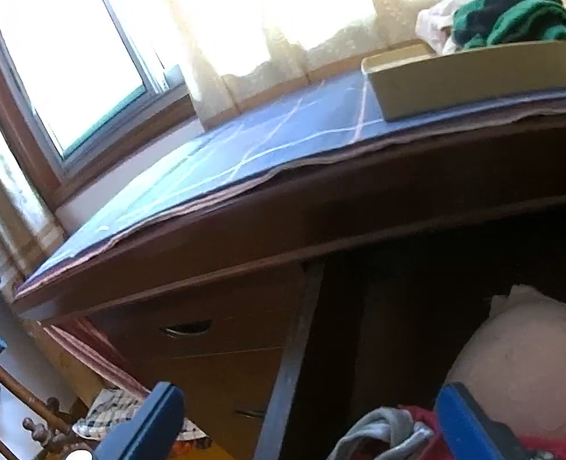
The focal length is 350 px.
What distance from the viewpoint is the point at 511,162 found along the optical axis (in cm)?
14.8

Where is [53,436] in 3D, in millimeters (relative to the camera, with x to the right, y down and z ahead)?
(-843, 675, 892)

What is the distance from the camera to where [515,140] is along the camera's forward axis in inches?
5.50

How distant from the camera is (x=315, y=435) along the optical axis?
0.501 ft

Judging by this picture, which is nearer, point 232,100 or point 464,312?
point 464,312

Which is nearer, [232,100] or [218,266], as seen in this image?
[218,266]

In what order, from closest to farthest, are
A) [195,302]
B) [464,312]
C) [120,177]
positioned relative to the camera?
[464,312] < [195,302] < [120,177]

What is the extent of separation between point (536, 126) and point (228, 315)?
0.925 ft

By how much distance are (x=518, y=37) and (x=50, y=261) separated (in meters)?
0.488

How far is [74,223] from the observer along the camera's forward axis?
1.192 meters

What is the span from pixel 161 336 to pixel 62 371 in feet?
3.889

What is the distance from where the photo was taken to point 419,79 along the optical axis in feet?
0.599

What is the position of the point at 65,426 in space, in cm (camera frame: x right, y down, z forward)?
(-77.2, 62.7, 90.3)

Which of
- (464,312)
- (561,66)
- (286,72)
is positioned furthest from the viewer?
(286,72)

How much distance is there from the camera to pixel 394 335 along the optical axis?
0.242 meters

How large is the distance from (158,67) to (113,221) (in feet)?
2.490

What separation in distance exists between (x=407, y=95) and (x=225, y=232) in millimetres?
138

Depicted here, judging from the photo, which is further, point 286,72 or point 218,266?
point 286,72

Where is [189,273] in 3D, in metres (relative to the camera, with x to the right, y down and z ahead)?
(-0.068, 0.030, 0.249)

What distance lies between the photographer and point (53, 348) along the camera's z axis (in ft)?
3.727

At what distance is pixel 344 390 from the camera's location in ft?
0.655

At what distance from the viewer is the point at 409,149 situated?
0.162 m

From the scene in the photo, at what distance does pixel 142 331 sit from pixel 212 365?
9.2 cm
